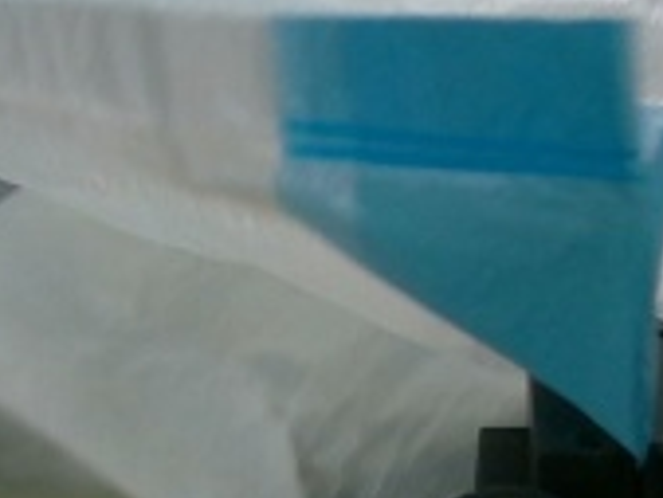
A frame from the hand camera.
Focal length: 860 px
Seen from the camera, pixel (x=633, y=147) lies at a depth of 7.0 cm.
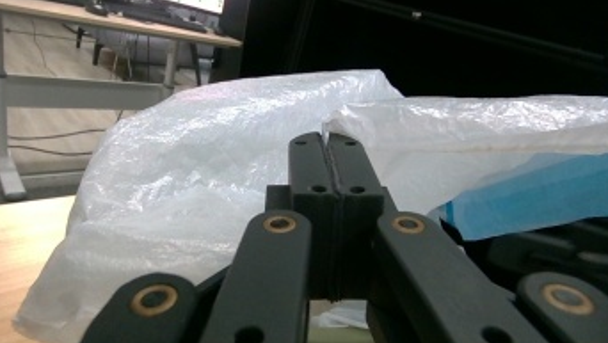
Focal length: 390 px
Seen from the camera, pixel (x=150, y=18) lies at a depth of 162.5 cm.
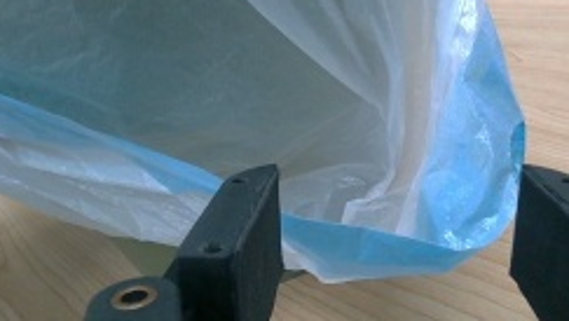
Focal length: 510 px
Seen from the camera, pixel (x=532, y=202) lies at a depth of 8.8 cm.
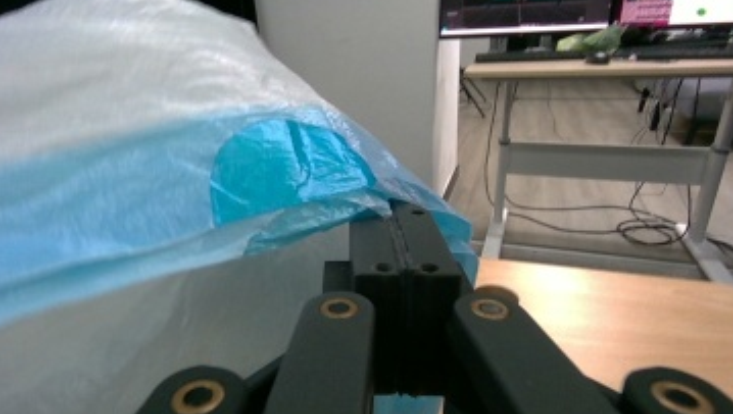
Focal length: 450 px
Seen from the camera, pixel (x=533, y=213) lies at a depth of 211.3 cm.
